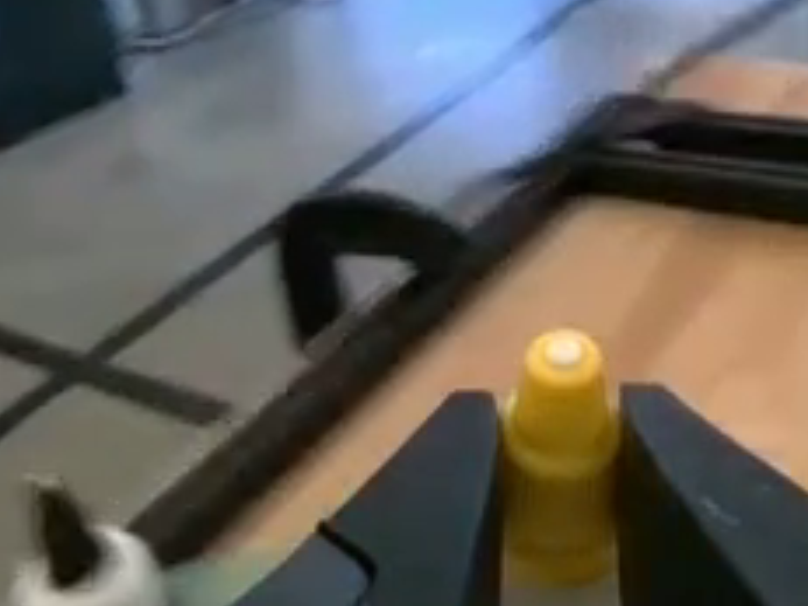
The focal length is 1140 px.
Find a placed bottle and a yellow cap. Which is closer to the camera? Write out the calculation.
Placed bottle: at (85, 586), depth ≈ 23.7 cm
Yellow cap: at (561, 418), depth ≈ 9.4 cm
Depths: 9.4 < 23.7
Closer: yellow cap
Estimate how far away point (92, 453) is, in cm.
182.3
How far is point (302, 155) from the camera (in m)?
2.76
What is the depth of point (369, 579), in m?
0.07
